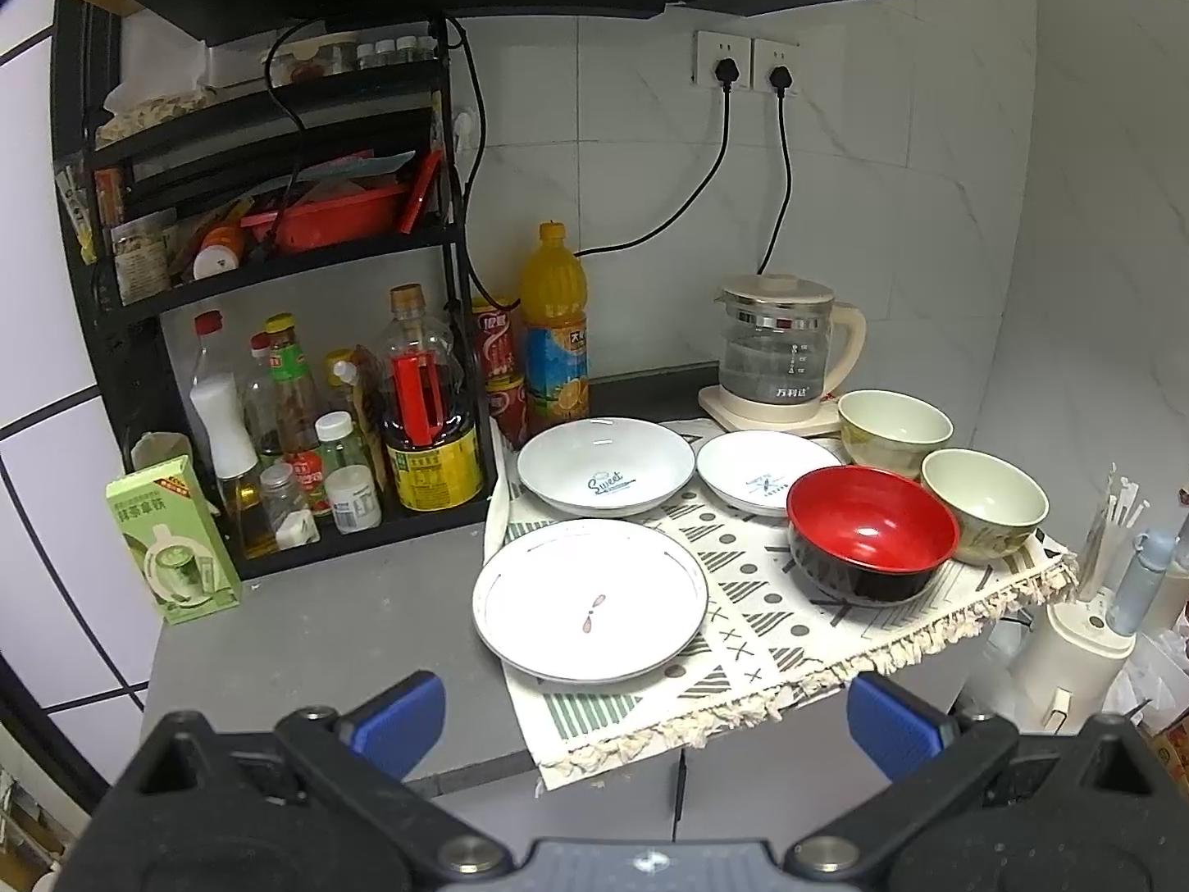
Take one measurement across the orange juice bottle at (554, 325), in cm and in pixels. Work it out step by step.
True size ≈ 7.3 cm
Edge pixels: (525, 326), (584, 325)
Size in the image = √((584 − 525)² + (326 − 325)²) = 59 px
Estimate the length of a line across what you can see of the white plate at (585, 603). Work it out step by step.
True size ≈ 20.3 cm
Edge pixels: (472, 602), (707, 602)
Size in the image = 707 − 472 = 235 px
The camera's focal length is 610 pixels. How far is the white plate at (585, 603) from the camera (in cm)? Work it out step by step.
Distance from the camera = focal length × true size / size in the image = 610 × 20.3 / 235 = 52.7 cm
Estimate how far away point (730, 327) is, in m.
0.78
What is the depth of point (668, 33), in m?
0.61
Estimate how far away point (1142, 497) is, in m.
0.94
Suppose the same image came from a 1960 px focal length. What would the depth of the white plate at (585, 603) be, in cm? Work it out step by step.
Distance from the camera = focal length × true size / size in the image = 1960 × 20.3 / 235 = 169.3 cm
